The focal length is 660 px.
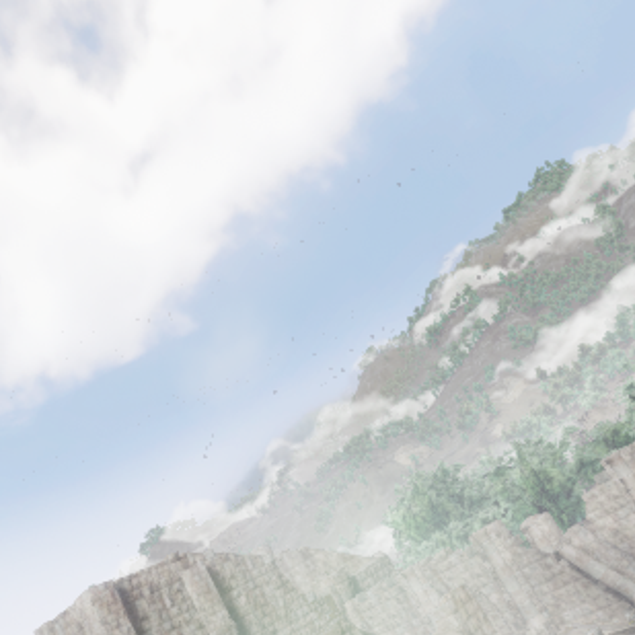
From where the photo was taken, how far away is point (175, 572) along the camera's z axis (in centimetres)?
2932

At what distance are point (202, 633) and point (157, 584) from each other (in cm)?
311

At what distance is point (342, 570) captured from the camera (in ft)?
119

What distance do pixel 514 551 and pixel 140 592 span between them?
56.6 ft

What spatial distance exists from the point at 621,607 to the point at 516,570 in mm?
4326

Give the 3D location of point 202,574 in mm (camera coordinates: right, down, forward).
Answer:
(-5602, 12583, 29791)

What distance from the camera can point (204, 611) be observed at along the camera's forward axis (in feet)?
93.5

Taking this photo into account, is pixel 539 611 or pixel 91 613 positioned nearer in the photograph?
pixel 91 613

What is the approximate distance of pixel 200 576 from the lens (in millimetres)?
29632

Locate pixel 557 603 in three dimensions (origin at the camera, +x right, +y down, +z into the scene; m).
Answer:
(10.63, 12.97, 28.83)

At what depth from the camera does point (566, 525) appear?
37595mm

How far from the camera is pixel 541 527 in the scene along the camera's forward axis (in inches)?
1339

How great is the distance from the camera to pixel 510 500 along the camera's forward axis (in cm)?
4010

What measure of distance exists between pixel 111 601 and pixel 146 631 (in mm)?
2156

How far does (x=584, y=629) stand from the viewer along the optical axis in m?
25.7

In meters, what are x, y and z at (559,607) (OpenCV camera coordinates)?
(10.71, 13.14, 28.77)

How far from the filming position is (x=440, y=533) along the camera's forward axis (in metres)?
44.0

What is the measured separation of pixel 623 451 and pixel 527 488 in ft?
20.5

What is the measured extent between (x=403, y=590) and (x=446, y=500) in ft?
52.6
